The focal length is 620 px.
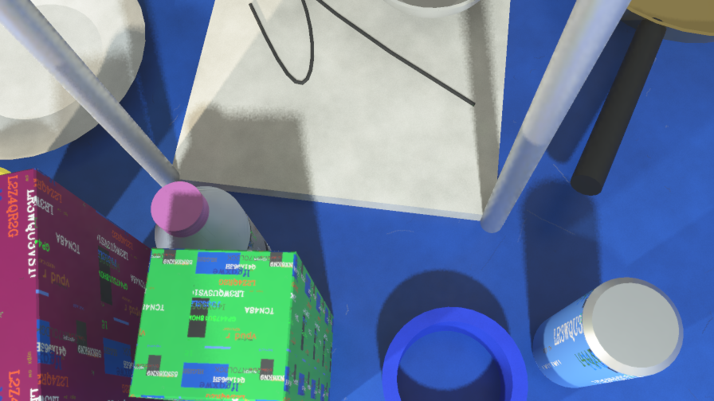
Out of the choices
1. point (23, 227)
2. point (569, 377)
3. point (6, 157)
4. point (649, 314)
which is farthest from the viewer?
point (6, 157)

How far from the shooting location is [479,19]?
53.8cm

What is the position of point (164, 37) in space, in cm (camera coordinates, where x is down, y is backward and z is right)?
(-15.0, -56.8, -17.7)

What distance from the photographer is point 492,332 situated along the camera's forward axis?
417 millimetres

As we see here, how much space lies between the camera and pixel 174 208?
1.154ft

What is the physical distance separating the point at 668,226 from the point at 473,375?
0.19 m

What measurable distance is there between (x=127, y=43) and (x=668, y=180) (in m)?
0.47

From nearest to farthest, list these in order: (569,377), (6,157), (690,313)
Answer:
(569,377) → (690,313) → (6,157)

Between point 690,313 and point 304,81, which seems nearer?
point 690,313

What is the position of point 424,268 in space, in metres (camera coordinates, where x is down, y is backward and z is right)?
(0.053, -0.482, 0.053)

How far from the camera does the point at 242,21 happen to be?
550 millimetres

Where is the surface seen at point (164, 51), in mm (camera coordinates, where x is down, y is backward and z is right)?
(-136, -563, -175)

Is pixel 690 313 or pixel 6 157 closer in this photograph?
pixel 690 313

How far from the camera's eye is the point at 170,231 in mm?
349

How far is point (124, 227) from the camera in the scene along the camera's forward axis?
1.664 ft

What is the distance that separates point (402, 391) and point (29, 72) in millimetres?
430

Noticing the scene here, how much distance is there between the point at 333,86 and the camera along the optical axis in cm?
52.3

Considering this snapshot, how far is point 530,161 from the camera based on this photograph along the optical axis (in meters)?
0.35

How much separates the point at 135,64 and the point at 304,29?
14.9cm

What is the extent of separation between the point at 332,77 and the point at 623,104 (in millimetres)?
231

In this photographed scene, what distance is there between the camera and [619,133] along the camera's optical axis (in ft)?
1.45

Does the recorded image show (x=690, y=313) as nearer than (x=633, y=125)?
Yes

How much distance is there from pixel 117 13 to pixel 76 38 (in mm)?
45
